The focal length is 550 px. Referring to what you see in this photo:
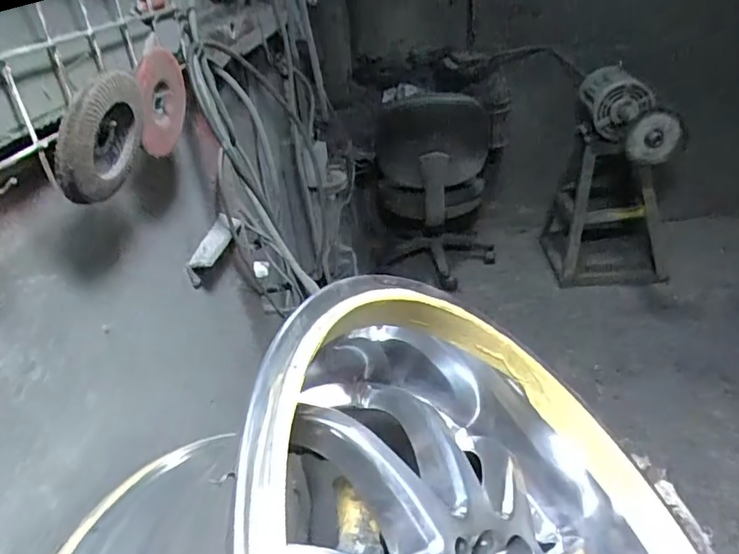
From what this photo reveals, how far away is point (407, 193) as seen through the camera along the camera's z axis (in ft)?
6.17

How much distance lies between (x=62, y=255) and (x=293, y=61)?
2.561 feet

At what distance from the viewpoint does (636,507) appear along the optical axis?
51.2 centimetres

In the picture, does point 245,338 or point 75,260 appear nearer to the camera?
point 75,260

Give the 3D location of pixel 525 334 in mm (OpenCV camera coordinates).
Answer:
(526, 193, 1871)

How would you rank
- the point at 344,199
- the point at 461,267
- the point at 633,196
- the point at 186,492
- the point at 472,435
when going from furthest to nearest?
the point at 461,267 → the point at 633,196 → the point at 344,199 → the point at 472,435 → the point at 186,492

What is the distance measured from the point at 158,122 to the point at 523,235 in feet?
6.51

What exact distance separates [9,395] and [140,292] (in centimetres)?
18.7

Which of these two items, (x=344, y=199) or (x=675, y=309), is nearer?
(x=344, y=199)

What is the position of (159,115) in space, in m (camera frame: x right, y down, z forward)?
(-0.192, -0.149, 0.508)

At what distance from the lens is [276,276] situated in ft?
2.75

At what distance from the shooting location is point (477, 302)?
2052mm

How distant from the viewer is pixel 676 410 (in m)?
1.52

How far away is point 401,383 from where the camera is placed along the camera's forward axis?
504 mm

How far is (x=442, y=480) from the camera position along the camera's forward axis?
16.04 inches

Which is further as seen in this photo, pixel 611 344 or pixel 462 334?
pixel 611 344

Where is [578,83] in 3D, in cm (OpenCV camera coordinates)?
(69.8, -64.7, 184.9)

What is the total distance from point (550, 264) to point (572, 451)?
174.2cm

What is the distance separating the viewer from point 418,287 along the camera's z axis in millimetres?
449

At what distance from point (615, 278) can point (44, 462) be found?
1.93 m

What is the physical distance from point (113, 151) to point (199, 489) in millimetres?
263

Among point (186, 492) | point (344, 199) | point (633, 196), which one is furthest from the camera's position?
point (633, 196)

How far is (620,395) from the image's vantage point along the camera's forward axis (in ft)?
5.17
